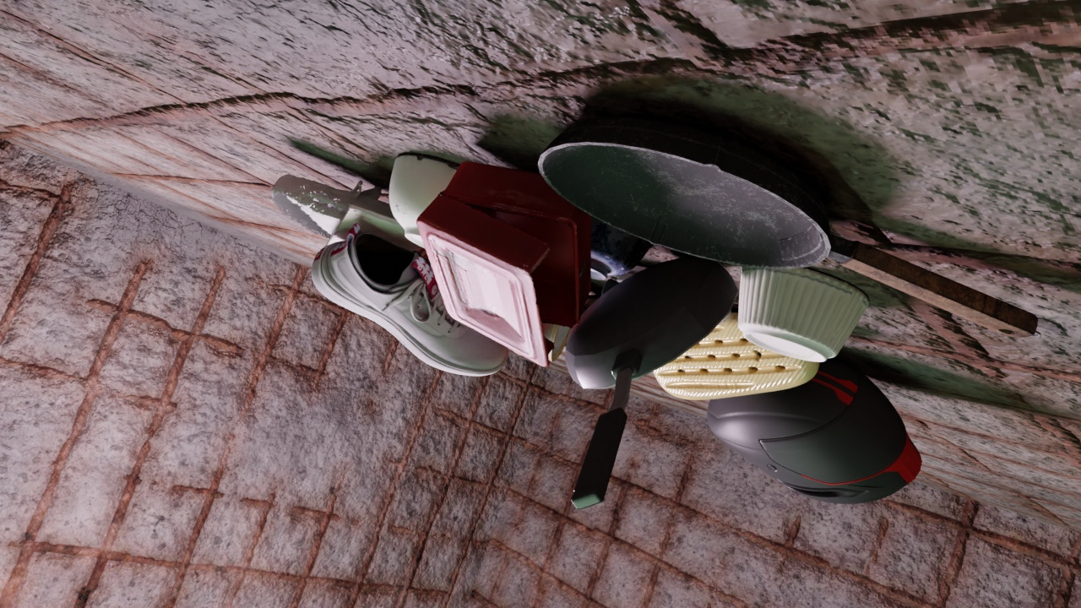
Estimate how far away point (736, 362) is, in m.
0.902
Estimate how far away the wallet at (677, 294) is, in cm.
86.5
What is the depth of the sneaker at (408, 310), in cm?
92.1
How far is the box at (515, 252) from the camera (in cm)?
69.7
